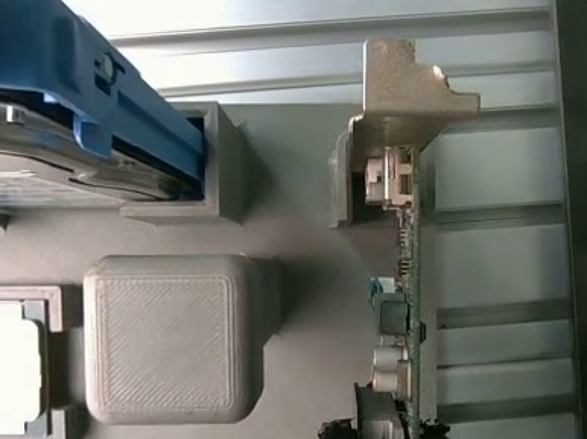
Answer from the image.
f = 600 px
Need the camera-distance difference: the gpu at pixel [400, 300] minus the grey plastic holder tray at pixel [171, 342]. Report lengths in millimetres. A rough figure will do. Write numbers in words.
fifty-eight millimetres
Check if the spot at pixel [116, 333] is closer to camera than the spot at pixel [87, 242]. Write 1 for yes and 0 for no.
1
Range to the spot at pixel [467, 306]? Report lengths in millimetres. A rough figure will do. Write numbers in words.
two hundred thirty-nine millimetres
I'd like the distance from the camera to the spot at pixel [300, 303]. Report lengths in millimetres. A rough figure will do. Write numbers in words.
two hundred thirty-nine millimetres
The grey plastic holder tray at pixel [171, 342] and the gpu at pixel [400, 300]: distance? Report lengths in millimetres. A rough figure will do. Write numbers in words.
seventy-six millimetres
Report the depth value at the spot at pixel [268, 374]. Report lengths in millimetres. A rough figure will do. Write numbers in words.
two hundred thirty-eight millimetres
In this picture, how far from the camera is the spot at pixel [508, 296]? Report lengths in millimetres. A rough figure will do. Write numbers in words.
two hundred thirty-seven millimetres
